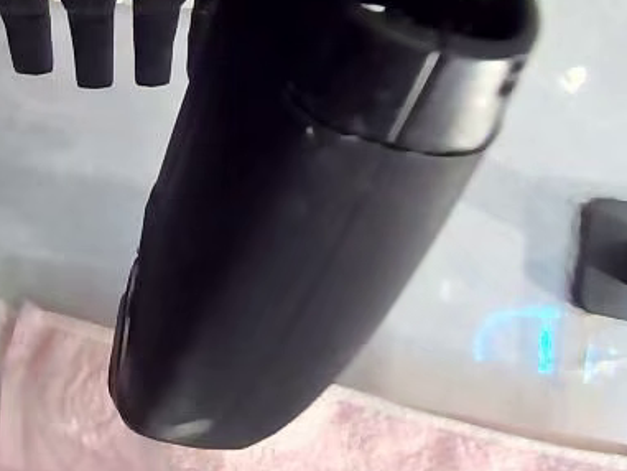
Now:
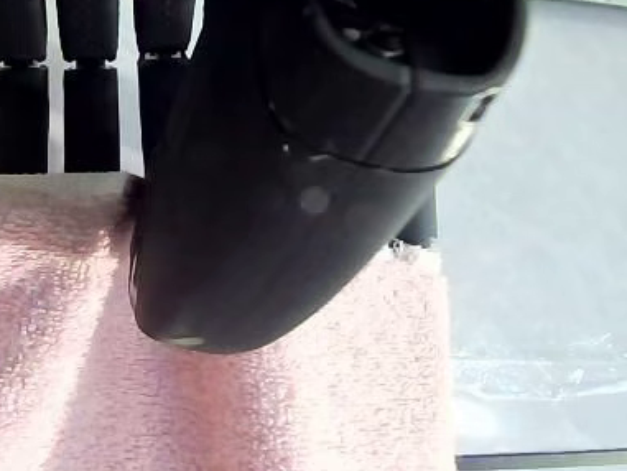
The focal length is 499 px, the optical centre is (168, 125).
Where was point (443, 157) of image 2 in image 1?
on the gripper
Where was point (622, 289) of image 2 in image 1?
out of view
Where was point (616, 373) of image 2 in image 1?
out of view
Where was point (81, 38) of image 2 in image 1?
moved
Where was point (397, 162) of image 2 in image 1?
on the gripper
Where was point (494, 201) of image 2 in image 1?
out of view
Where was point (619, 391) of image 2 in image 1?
out of view
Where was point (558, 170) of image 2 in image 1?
out of view
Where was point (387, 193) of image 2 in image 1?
on the gripper
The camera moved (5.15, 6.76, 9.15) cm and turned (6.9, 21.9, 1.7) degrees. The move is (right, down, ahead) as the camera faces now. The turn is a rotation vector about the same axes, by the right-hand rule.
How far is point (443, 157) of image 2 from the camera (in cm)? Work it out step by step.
In image 1: it moves with the camera, so can't triangulate
Estimated depth ≈ 5.8 cm
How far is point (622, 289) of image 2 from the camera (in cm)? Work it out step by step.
In image 1: out of view, so can't triangulate
Estimated depth ≈ 26.1 cm
